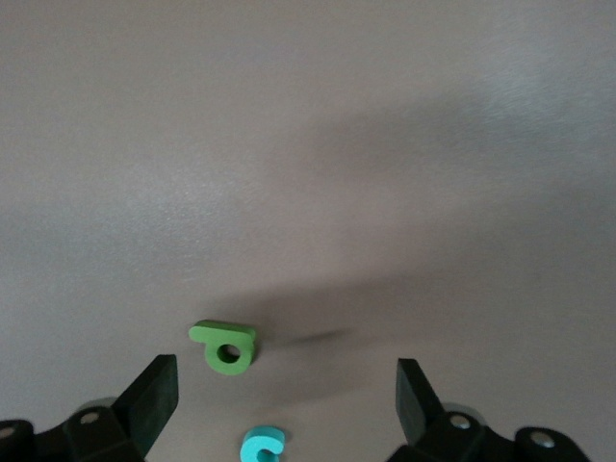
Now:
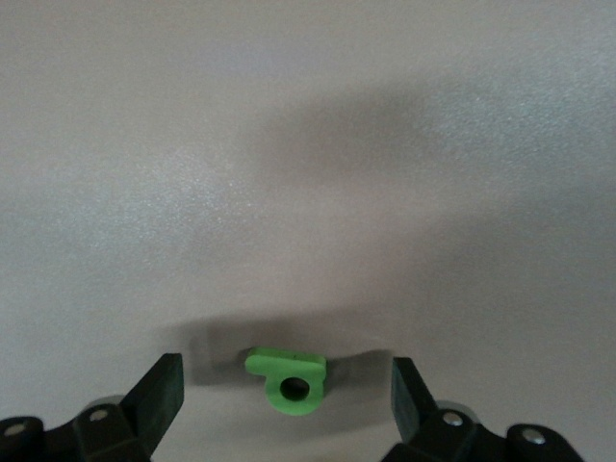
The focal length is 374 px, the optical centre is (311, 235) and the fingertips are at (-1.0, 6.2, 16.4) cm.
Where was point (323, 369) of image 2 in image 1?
[250, 337]
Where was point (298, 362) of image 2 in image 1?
[231, 332]
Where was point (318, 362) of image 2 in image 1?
[246, 332]
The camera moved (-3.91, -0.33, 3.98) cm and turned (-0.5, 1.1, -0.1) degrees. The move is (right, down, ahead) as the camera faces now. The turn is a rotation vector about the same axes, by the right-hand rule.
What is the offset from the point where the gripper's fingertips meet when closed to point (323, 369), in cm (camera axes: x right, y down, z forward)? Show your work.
Same point in image 1: (250, 337)
Lens distortion: small
With the camera's turn undone = (250, 337) rotated by (0.5, -1.1, 0.1) degrees = (243, 334)
Parallax in x = 243 − 323 = -80 px
Pixels from centre = 243 − 311 = -68 px
Depth = (focal length × move right − pixels from centre × move ahead) ÷ parallax = (374 × (-3.91) − (-68) × 3.98) ÷ (-80) = (-1462.34 − (-270.64)) ÷ (-80) = -1191.7 ÷ (-80) = 14.9 cm
Right of the camera = (x − centre x) × depth ÷ focal length = (323 − 311) × 14.9 ÷ 374 = 0.5 cm
Down from the camera = (y − centre y) × depth ÷ focal length = (369 − 235) × 14.9 ÷ 374 = 5.3 cm
Offset = (right, down, depth) − fingertips = (0.5, 5.3, 14.9) − (-1.0, 6.2, 16.4) = (1.5, -0.9, -1.5) cm
Would the fingertips close on that exact spot? yes
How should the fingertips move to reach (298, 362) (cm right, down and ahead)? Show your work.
Same point in image 1: (231, 332)
Lens distortion: small
With the camera's turn undone = (231, 332) rotated by (0.5, -1.1, 0.1) degrees = (223, 329)
Parallax in x = 223 − 298 = -75 px
Pixels from centre = 223 − 311 = -88 px
Depth = (focal length × move right − pixels from centre × move ahead) ÷ parallax = (374 × (-3.91) − (-88) × 3.98) ÷ (-75) = (-1462.34 − (-350.24)) ÷ (-75) = -1112.1 ÷ (-75) = 14.8 cm
Right of the camera = (x − centre x) × depth ÷ focal length = (298 − 311) × 14.8 ÷ 374 = -0.5 cm
Down from the camera = (y − centre y) × depth ÷ focal length = (362 − 235) × 14.8 ÷ 374 = 5.0 cm
Offset = (right, down, depth) − fingertips = (-0.5, 5.0, 14.8) − (-1.0, 6.2, 16.4) = (0.5, -1.2, -1.6) cm
Would the fingertips close on that exact spot? maybe
